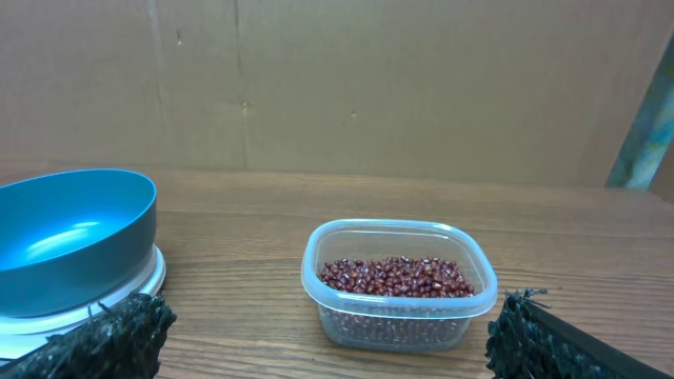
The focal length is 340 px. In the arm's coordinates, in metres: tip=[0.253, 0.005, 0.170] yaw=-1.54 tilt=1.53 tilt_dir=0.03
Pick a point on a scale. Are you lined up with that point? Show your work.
Scale: pixel (24, 331)
Spot straight below the gripper: below the image
Error right in the image ~ -0.231 m
Error up in the image ~ 0.111 m
Image right, in the arm's axes = (cos(yaw), sin(yaw)) = (cos(-1.54), sin(-1.54)) = (0.031, -1.000)
Image up, in the arm's axes = (-sin(yaw), cos(yaw)) = (1.000, 0.031)
Move = error right * image right + error up * image up = -0.231 * (0.031, -1.000) + 0.111 * (1.000, 0.031) = (0.104, 0.234) m
New position = tip + move = (0.253, 0.005) + (0.104, 0.234) = (0.357, 0.239) m
Length of the move = sqrt(0.104**2 + 0.234**2) = 0.256 m
Lined up (within 0.02 m)? 0.256 >= 0.02, so no
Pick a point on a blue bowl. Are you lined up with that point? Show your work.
Blue bowl: pixel (78, 215)
Spot straight below the gripper: below the image
Error right in the image ~ -0.274 m
Error up in the image ~ 0.244 m
Image right, in the arm's axes = (cos(yaw), sin(yaw)) = (cos(-1.54), sin(-1.54)) = (0.031, -1.000)
Image up, in the arm's axes = (-sin(yaw), cos(yaw)) = (1.000, 0.031)
Move = error right * image right + error up * image up = -0.274 * (0.031, -1.000) + 0.244 * (1.000, 0.031) = (0.236, 0.282) m
New position = tip + move = (0.253, 0.005) + (0.236, 0.282) = (0.489, 0.287) m
Length of the move = sqrt(0.236**2 + 0.282**2) = 0.368 m
Lined up (within 0.02 m)? 0.368 >= 0.02, so no
